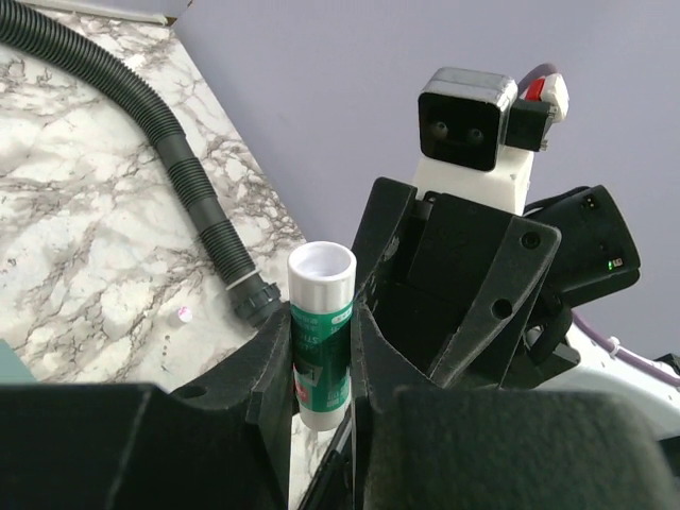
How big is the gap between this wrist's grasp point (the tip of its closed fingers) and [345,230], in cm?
66.3

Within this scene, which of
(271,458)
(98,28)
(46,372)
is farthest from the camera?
(98,28)

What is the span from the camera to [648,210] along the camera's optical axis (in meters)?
0.620

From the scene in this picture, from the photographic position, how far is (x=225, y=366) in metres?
0.089

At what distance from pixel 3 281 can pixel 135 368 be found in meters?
0.144

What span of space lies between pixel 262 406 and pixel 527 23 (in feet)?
2.252

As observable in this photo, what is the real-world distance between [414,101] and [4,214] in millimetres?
565

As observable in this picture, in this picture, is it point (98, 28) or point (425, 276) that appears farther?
point (98, 28)

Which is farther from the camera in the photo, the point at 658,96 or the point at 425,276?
the point at 658,96

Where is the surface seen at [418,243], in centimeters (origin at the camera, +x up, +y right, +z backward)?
(0.9, 3.9, -22.0)

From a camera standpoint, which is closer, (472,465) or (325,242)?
(472,465)

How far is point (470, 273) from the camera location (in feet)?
0.666

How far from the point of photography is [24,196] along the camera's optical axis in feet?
1.370

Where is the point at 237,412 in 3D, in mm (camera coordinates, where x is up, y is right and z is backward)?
(-21, -14, -56)

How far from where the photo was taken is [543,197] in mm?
665

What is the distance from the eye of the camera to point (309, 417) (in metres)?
0.143

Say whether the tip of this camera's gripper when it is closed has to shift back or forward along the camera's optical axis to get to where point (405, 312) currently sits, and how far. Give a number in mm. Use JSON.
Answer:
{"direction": "forward", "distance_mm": 69}

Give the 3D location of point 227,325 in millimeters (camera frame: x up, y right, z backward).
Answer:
(-88, -156, -562)

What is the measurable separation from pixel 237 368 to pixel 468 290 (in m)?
0.144

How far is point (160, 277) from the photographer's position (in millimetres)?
508

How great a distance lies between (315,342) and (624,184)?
2.190 ft

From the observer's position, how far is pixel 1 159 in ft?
1.357

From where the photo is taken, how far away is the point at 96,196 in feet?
1.580

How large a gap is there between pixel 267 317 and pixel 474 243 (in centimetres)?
39.5

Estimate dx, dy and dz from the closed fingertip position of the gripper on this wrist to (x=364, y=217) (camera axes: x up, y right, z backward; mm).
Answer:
(40, 17, -60)

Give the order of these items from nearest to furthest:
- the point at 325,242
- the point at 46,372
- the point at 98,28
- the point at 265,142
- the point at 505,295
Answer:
the point at 325,242, the point at 505,295, the point at 46,372, the point at 98,28, the point at 265,142

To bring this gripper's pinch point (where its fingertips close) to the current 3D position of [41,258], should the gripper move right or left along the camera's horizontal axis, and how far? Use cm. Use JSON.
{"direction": "left", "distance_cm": 29.1}
